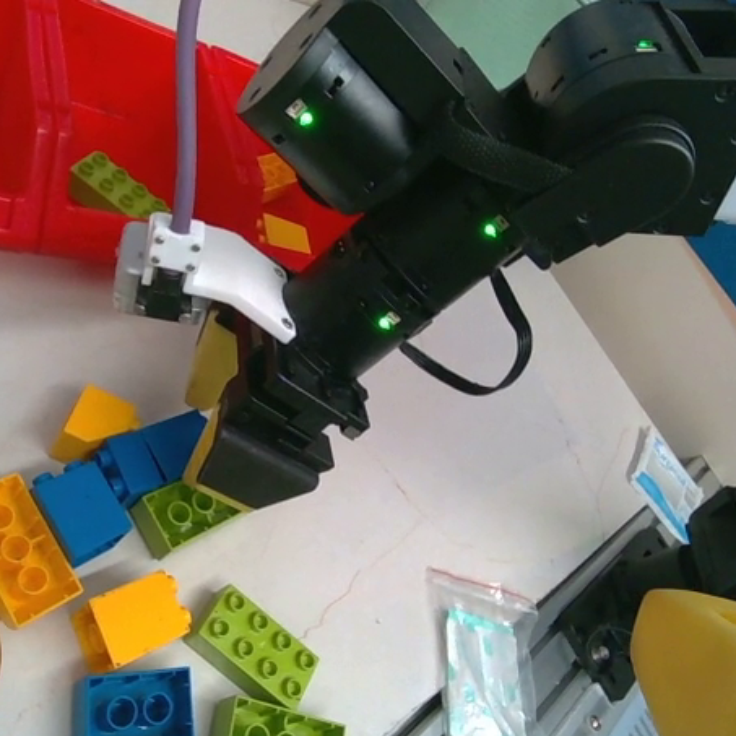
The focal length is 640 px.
- Right or left? Which way must the blue brick at (127, 710) be moved for it to appear horizontally centred in the photo?
- Right.
- Tell me: right or left, which direction moves the gripper away from the lime green lego at (177, 512)?
- Right.
- The lime green lego at (177, 512) remains still. In the picture, must the blue brick at (127, 710) travel down or up to get to it?
- Up.
